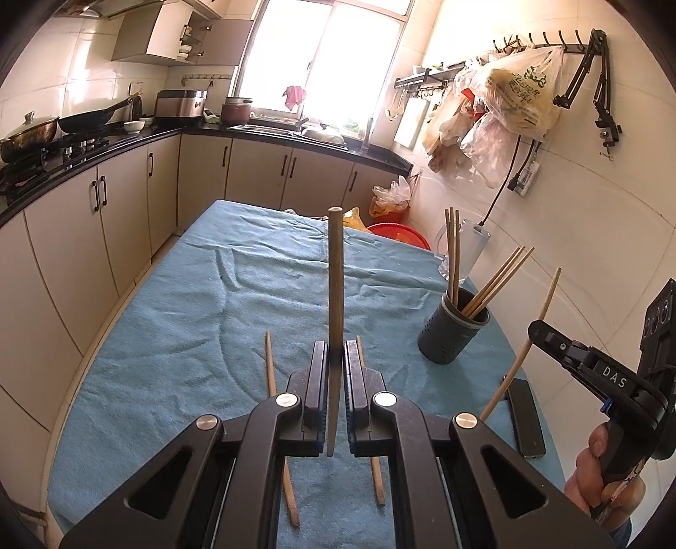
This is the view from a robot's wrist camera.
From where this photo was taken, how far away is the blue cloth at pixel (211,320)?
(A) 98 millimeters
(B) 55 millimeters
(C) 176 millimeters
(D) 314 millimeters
(D)
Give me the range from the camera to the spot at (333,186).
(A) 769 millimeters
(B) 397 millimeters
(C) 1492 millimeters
(C)
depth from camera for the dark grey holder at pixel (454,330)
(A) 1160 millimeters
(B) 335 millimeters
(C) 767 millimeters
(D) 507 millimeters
(B)
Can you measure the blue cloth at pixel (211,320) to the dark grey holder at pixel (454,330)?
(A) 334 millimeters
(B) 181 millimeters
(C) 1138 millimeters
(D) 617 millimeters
(A)
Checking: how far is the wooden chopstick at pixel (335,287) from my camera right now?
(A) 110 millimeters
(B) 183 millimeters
(A)
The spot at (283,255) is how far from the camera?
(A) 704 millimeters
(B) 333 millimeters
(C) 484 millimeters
(C)
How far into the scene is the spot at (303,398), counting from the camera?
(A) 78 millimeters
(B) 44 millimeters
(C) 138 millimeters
(A)
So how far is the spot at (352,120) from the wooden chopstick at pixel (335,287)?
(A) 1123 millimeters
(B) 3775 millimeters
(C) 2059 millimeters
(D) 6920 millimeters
(C)
